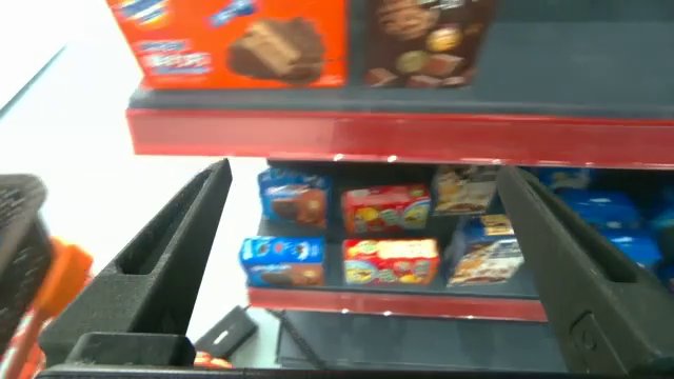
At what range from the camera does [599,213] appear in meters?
0.448

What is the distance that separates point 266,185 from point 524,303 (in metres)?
0.394

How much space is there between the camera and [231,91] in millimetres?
240

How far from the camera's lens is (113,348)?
0.203 feet

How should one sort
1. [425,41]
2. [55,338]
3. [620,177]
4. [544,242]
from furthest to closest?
1. [620,177]
2. [425,41]
3. [544,242]
4. [55,338]

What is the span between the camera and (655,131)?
22.2cm

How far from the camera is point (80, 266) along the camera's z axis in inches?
12.42

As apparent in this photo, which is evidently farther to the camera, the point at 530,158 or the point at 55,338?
the point at 530,158

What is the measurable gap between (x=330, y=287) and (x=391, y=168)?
0.667 feet

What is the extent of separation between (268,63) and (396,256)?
0.982ft

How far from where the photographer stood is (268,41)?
0.216m

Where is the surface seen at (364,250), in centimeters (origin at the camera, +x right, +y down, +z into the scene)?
(3.6, 7.1, 45.4)

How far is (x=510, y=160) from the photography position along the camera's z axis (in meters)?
0.239

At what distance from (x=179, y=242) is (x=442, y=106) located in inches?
7.40

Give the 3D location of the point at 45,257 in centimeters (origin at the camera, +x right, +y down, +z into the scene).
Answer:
(-23.8, 5.1, 28.2)

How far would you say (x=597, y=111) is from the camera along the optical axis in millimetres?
221

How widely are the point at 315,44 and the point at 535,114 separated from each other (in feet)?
0.484

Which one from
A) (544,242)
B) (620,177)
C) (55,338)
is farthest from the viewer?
(620,177)

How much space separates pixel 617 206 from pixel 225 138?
0.487 m

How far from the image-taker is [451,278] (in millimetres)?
465

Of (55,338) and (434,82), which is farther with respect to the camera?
(434,82)

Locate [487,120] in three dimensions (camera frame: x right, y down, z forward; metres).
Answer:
(0.096, -0.048, 0.222)

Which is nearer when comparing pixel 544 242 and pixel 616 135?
pixel 544 242
